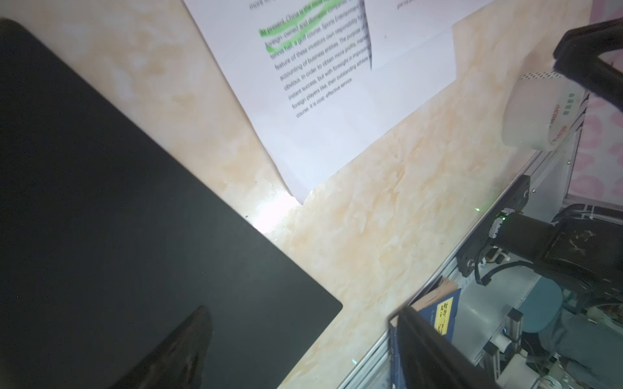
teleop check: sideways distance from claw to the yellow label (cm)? right 23.4 centimeters
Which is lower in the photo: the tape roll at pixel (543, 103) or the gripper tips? the gripper tips
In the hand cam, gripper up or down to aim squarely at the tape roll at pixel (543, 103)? up
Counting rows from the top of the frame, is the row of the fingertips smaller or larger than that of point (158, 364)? smaller
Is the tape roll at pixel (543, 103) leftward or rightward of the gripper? right
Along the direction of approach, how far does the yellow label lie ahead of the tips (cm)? 17.2 centimeters
